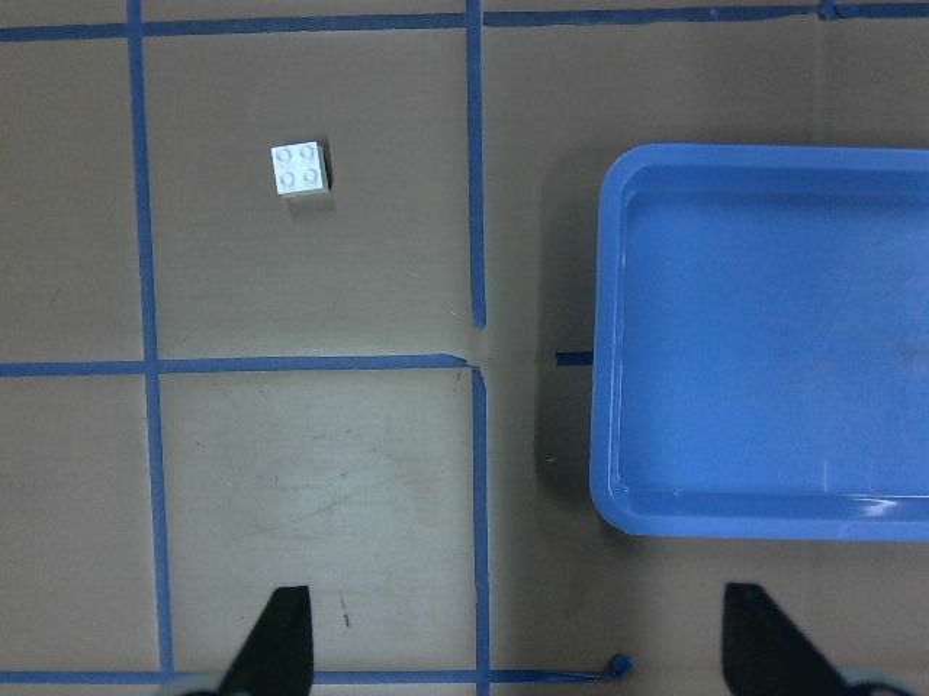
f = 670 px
how far r the fingers from the tray at (771, 340)
[A] 81.3 centimeters [B] 38.4 centimeters
[B]
